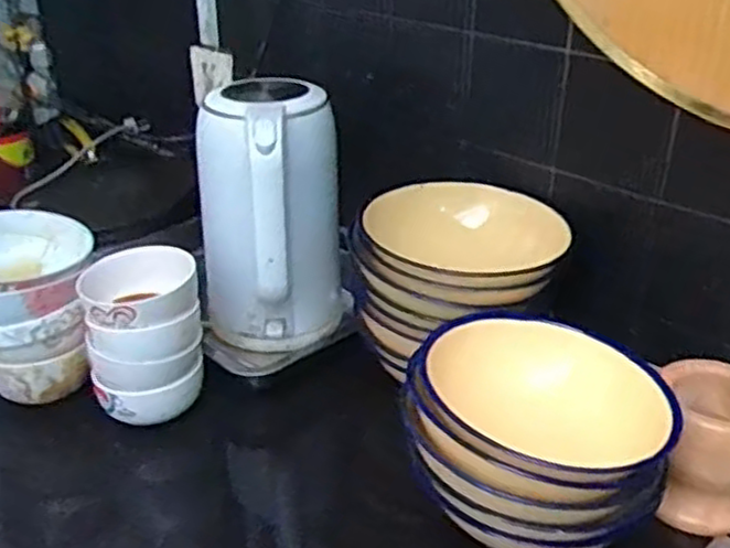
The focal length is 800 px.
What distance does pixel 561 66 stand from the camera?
0.750 meters

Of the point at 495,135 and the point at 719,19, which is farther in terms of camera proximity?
the point at 495,135

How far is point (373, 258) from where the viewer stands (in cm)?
72.1

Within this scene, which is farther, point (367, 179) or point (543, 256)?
point (367, 179)

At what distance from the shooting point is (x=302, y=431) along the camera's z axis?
88.4 cm

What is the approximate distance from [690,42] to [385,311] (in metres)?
0.361

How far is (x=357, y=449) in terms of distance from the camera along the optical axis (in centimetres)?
91.5

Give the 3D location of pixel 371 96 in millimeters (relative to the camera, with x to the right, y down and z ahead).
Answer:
(6, -187, 843)

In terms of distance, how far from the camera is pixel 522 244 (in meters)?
0.726

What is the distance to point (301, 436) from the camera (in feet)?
2.912

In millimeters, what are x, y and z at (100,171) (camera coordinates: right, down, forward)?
(-401, -156, 1213)

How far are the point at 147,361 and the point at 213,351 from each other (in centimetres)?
12.9

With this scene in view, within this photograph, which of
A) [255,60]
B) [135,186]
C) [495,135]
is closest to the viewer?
[495,135]

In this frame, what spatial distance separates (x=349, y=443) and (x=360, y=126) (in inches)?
13.91

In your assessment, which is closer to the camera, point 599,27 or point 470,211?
point 599,27

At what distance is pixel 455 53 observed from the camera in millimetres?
807

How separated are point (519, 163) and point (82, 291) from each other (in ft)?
1.419

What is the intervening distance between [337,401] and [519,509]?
32.5cm

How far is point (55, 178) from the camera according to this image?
3.691ft

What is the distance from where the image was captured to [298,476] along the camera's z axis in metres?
0.926

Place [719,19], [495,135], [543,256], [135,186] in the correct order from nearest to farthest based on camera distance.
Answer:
[719,19] → [543,256] → [495,135] → [135,186]

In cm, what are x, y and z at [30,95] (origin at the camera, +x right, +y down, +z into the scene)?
(-53.1, -28.3, 126.4)

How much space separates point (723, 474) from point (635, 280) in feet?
0.585
